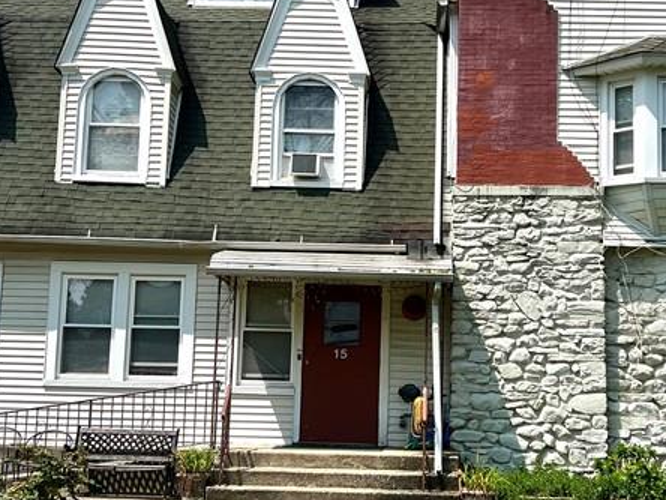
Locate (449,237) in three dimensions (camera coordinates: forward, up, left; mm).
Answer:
(15511, 164, -1580)

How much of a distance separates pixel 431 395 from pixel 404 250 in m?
2.03

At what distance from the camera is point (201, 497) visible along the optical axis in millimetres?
13951

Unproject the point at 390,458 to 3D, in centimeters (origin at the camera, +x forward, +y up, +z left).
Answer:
(1434, -260, -73)

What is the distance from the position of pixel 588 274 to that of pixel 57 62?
8.24 m

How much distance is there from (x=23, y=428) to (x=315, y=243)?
4.65 meters

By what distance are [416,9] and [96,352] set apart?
8.09 meters

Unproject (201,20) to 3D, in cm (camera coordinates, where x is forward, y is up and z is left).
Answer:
(1847, 368, 210)

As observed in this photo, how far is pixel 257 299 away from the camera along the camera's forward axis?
16013mm

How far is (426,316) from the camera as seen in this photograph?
51.1 ft

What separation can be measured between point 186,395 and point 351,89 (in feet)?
16.4

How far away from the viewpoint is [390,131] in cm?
1700

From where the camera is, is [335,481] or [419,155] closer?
[335,481]

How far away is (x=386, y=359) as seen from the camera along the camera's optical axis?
15.7 m

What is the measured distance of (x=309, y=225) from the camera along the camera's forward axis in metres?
16.0

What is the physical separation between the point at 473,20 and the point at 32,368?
766 cm

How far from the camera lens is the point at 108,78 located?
16.9 meters

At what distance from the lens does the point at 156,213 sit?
52.8 feet

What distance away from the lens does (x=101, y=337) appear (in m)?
16.0
